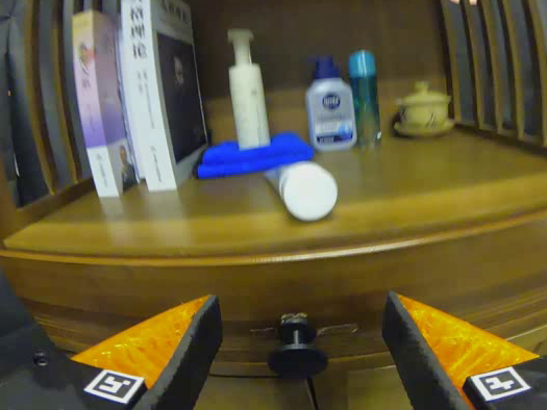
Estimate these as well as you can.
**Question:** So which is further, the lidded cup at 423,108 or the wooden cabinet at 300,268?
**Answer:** lidded cup

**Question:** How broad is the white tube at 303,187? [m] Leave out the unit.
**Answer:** 0.039

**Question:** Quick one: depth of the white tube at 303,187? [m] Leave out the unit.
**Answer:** 0.223

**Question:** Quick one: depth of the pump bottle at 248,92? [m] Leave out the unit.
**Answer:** 0.418

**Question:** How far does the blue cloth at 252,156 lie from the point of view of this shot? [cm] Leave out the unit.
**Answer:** 38.4

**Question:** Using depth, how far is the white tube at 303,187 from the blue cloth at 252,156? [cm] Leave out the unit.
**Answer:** 17.5

